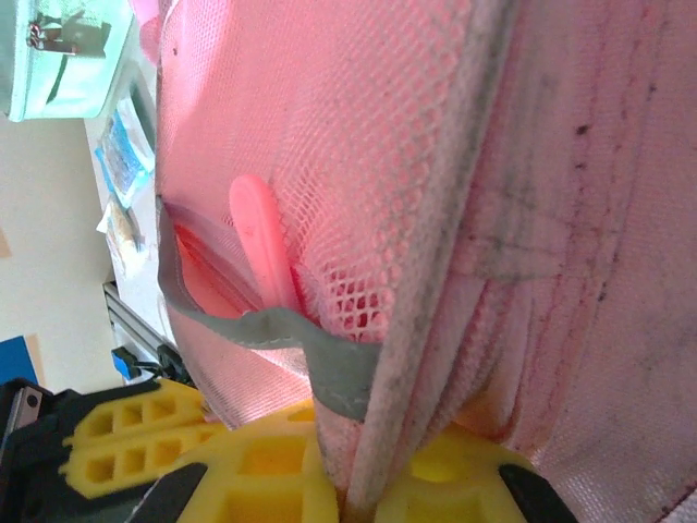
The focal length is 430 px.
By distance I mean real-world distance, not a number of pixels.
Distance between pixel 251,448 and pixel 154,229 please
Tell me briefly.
approx 0.487 m

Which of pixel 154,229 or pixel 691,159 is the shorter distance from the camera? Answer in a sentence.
That's pixel 691,159.

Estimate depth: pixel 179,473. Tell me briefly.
0.061 m, roughly.

